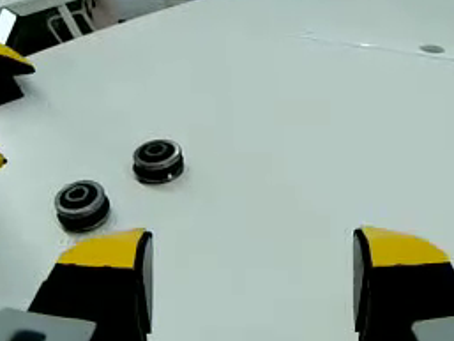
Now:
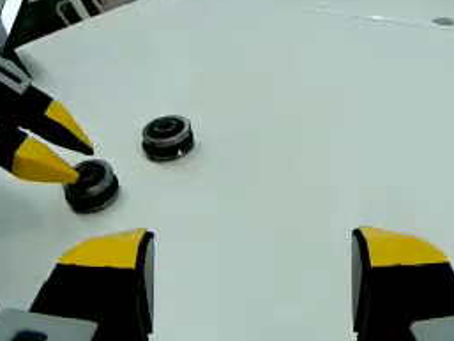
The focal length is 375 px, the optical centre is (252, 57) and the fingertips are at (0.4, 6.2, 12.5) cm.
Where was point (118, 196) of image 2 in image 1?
[109, 218]
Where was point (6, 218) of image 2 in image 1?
out of view
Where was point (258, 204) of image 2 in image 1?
[248, 225]
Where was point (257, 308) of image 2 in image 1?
[251, 324]
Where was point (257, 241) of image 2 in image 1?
[248, 260]
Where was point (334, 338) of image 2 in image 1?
out of view
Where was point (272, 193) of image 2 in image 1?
[262, 215]
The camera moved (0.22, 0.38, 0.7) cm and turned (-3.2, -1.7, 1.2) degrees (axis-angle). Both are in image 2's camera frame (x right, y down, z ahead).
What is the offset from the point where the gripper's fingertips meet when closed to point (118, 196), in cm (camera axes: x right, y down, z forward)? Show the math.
Same point in image 1: (109, 218)
Lens distortion: too large to triangulate
Depth ≈ 25.0 cm
Right of the camera ≈ -9.9 cm
Down from the camera ≈ 10.3 cm
Offset = (right, down, depth) - fingertips = (-9.9, 10.3, 25.0) - (0.4, 6.2, 12.5) = (-10.3, 4.1, 12.5) cm
Would closing now pinch that exact spot? no
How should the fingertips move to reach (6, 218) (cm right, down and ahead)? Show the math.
Same point in image 1: out of view, so can't triangulate
Depth ≈ 22.4 cm
Right of the camera ≈ -19.1 cm
Down from the camera ≈ 12.5 cm
Offset = (right, down, depth) - fingertips = (-19.1, 12.5, 22.4) - (0.4, 6.2, 12.5) = (-19.5, 6.3, 9.9) cm
Would closing now pinch that exact spot? no
